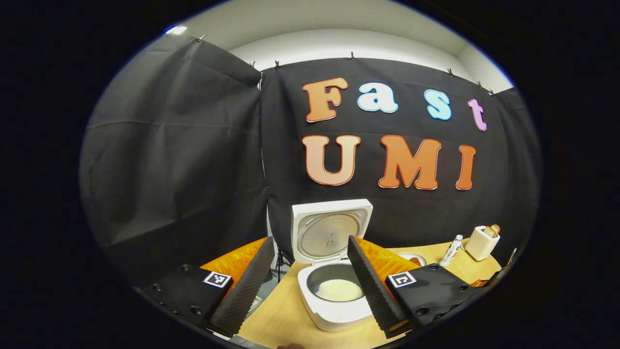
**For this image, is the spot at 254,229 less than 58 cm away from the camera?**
no

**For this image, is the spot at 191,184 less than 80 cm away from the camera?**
yes

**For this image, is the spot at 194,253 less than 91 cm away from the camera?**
yes

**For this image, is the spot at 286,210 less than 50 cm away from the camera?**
no

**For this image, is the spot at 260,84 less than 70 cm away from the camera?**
no

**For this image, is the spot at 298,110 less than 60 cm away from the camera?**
no

